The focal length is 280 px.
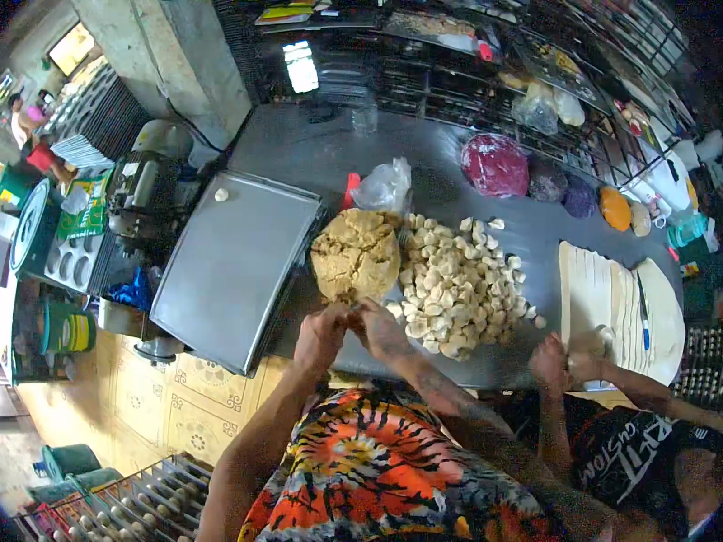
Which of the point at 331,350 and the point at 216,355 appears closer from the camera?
the point at 331,350

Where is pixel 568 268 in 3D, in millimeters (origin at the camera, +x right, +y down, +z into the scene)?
(598, -10, 640)

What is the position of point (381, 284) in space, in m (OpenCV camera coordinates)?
(0.044, 0.031, 0.631)

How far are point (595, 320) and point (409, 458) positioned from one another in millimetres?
709

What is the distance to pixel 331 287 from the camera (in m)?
0.620

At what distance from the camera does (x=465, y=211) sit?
725 mm

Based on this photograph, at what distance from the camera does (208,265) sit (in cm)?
63.1

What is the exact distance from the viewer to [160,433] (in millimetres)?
1200

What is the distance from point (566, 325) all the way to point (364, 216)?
62.4 centimetres

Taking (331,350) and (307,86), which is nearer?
(331,350)

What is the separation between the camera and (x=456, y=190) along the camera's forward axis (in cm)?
73.3

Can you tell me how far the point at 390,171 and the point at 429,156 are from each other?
132mm

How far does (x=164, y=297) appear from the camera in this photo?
600 mm

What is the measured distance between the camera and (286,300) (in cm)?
66.8

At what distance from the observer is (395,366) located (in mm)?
457

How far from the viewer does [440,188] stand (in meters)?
0.733

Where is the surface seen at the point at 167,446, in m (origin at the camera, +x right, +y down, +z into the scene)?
(-1.233, 1.114, 1.176)

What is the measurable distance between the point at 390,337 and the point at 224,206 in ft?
1.740

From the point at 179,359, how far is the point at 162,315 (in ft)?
3.032

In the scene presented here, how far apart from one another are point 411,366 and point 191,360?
1373 mm
